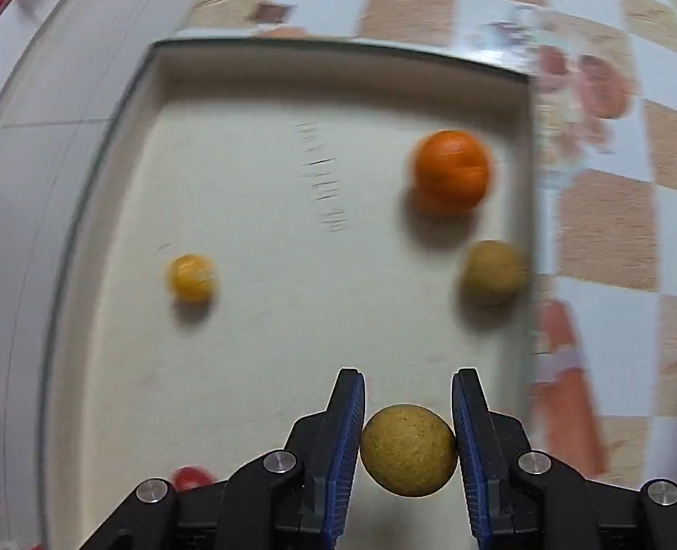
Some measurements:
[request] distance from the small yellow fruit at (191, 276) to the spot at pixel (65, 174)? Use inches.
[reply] 40.8 in
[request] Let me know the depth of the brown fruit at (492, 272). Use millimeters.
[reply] 168 mm
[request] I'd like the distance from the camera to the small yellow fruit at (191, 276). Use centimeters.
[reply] 18.0 cm
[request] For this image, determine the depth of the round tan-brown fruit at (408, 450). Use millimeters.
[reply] 102 mm
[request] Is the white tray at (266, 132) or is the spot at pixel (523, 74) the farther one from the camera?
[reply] The white tray at (266, 132)
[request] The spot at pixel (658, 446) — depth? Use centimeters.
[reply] 16.1 cm
